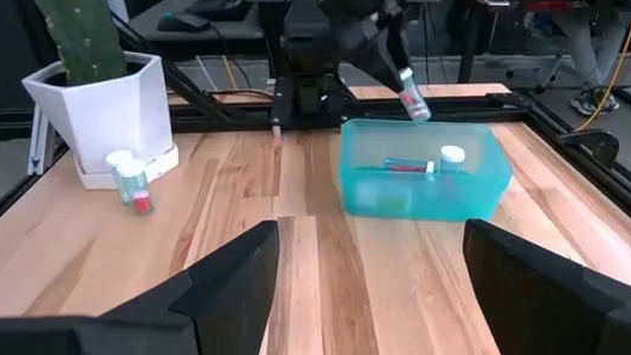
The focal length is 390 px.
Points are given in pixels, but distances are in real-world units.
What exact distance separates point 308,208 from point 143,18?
851 millimetres

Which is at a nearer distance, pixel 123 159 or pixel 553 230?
pixel 553 230

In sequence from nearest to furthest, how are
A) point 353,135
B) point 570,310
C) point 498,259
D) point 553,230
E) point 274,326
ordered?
point 570,310 < point 498,259 < point 274,326 < point 553,230 < point 353,135

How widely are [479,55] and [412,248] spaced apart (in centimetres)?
343.6

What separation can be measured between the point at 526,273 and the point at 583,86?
3534 mm

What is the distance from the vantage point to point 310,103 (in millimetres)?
601

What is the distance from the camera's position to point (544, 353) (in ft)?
0.226

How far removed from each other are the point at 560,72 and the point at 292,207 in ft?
11.463

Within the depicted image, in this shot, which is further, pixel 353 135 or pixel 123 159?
pixel 353 135

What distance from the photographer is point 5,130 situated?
0.609 meters

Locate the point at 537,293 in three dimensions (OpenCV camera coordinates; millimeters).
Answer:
(42, 22, 70)

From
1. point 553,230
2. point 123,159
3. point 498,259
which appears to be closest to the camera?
point 498,259

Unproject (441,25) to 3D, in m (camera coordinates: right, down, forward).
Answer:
(1.053, -1.272, 3.133)

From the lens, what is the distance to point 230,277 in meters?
0.073

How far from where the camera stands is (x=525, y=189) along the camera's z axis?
18.23 inches

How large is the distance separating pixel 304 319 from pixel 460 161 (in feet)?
0.778

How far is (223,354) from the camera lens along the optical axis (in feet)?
0.230

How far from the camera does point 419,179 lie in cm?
39.7

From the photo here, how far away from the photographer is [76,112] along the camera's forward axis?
41.6cm

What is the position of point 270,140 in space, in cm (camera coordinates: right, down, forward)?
(-6.7, -5.6, 58.5)

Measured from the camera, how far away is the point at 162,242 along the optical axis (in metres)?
0.407

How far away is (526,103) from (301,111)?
15.07 inches

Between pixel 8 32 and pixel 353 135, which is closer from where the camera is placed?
pixel 353 135
